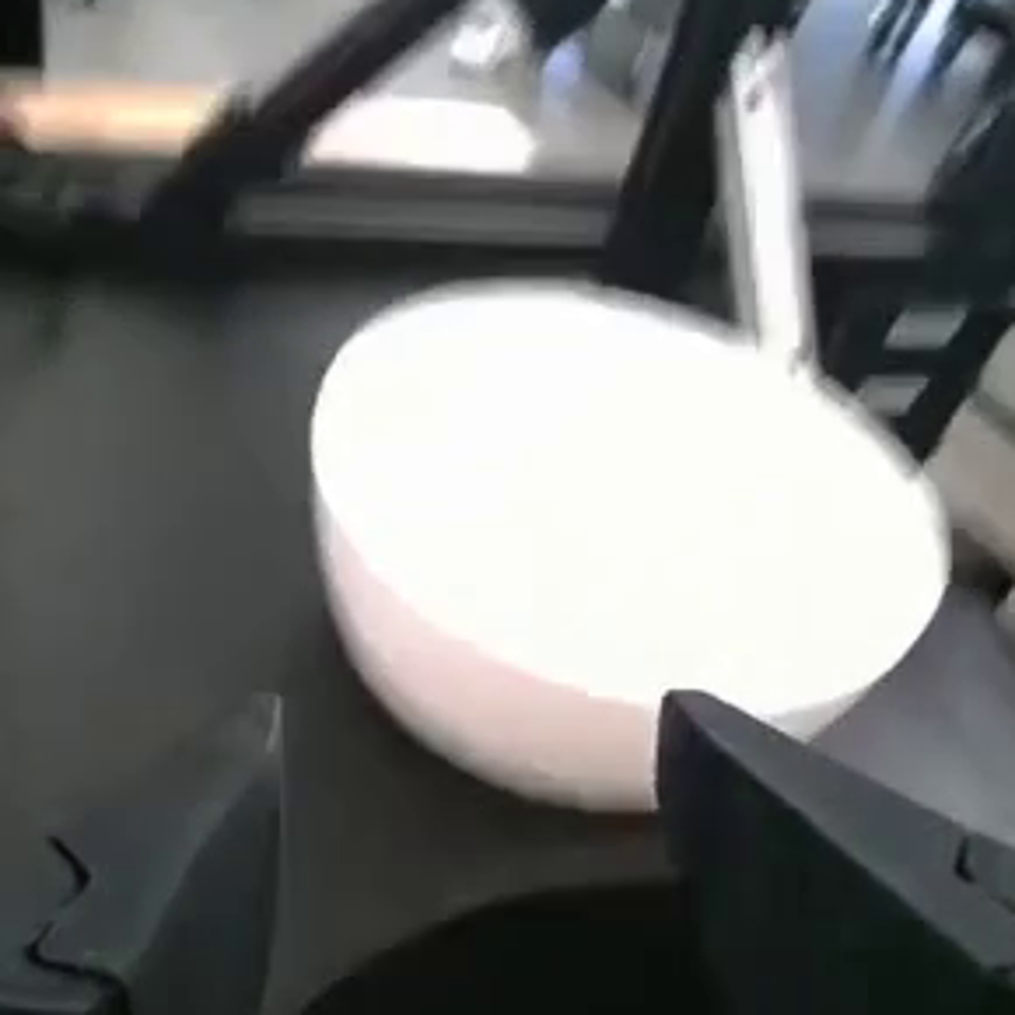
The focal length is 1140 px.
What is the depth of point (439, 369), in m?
0.33
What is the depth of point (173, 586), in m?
0.32
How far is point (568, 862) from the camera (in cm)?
27.2
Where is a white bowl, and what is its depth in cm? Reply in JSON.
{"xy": [624, 561], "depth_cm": 34.9}
